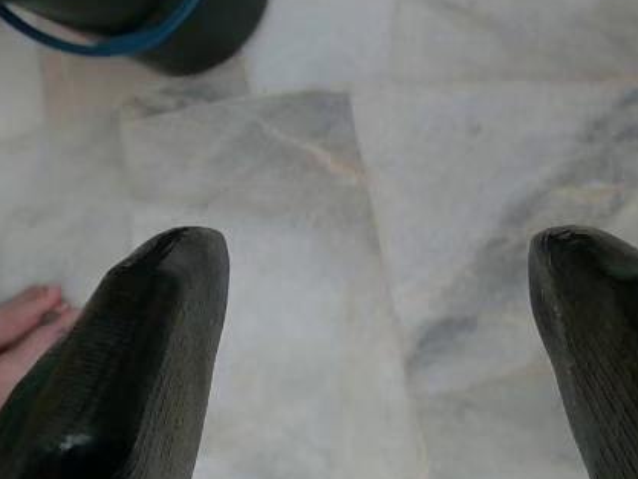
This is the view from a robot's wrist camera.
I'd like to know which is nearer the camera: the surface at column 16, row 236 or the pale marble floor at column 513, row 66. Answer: pale marble floor at column 513, row 66
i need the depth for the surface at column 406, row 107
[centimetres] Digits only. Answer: 72.3
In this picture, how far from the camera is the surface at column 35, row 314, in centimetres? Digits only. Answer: 83.4
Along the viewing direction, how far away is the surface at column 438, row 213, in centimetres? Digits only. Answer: 69.2
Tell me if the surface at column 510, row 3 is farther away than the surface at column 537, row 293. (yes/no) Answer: Yes
